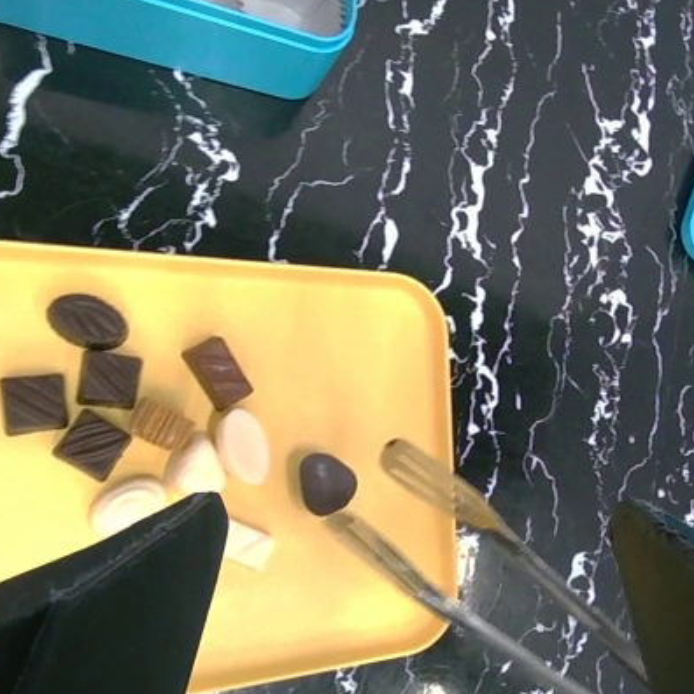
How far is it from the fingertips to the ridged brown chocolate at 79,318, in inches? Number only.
10

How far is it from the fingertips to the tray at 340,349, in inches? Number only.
10

